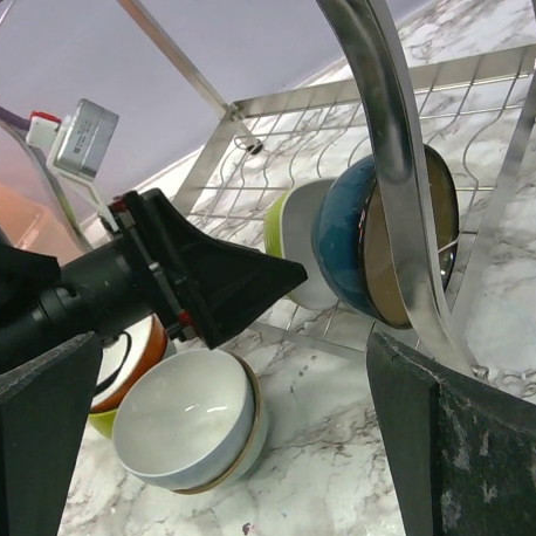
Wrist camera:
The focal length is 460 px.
### Tell me how wide the white bowl @ [183, 420] is.
approx. 11.5 cm

### i need the depth for the white bowl @ [183, 420]
approx. 39.5 cm

